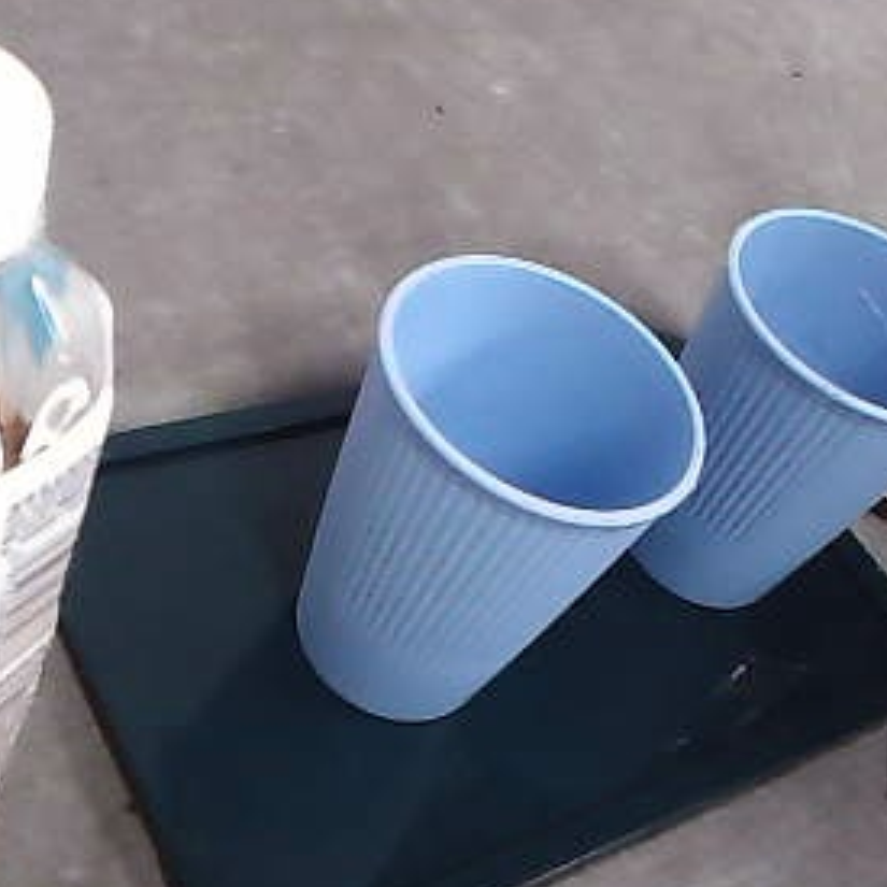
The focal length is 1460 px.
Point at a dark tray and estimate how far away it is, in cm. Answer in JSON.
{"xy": [324, 833], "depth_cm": 36.7}
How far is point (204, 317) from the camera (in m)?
0.483
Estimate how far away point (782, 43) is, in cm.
76.2
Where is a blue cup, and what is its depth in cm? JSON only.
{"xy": [527, 424], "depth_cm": 39.2}
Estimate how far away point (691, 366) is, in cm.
42.7
